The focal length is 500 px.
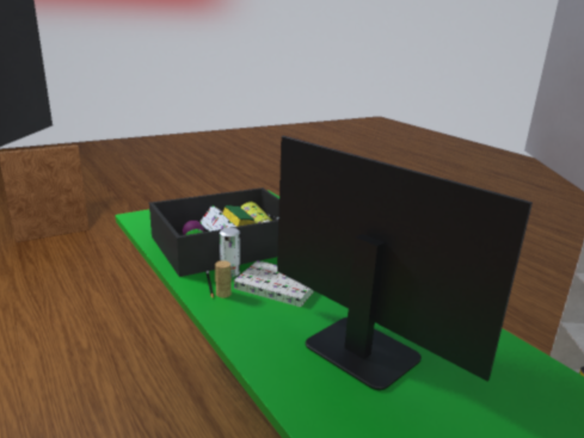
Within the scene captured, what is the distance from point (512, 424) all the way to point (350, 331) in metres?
0.35

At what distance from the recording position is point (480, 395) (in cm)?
99.7

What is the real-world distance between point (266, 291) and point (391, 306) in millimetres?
395

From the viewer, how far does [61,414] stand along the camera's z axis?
177.3cm

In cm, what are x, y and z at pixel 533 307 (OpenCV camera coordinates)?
(124.7, 45.9, 258.3)

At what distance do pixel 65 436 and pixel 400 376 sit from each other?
4.116 ft

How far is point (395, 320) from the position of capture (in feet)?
3.34

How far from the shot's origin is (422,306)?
962mm

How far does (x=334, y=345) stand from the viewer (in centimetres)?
111.7

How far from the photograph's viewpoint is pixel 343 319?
121.6 cm

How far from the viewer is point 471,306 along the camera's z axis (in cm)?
88.6

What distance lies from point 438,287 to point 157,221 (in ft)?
3.03

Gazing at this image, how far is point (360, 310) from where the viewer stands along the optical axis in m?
1.05

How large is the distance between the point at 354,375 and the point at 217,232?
582 mm

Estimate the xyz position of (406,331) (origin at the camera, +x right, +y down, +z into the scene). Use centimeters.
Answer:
(23.0, 22.7, 100.4)

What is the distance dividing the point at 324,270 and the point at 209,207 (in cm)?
67.7

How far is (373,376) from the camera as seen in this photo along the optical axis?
1023mm

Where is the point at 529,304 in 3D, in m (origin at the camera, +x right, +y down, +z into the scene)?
(1.238, 0.450, 2.604)
